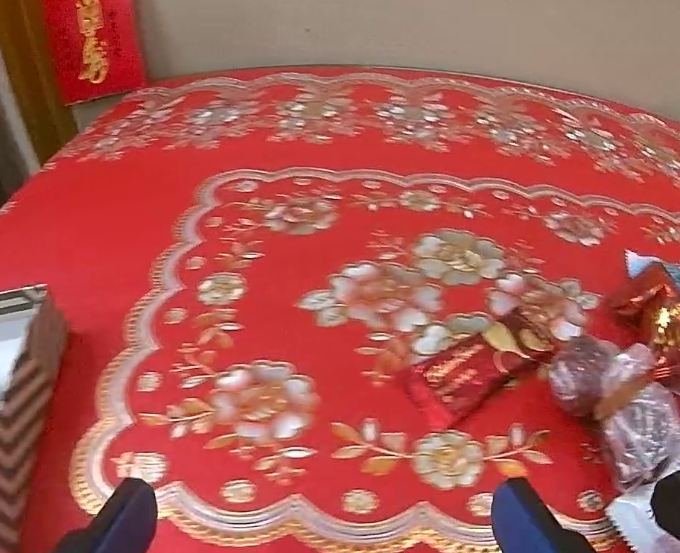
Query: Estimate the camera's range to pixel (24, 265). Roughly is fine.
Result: approximately 286 millimetres
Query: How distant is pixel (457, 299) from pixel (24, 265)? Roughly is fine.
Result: approximately 306 millimetres
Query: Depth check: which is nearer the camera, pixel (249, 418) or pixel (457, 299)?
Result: pixel (249, 418)
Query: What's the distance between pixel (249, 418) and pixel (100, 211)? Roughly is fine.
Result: approximately 238 millimetres
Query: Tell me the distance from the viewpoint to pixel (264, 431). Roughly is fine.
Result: approximately 189 millimetres
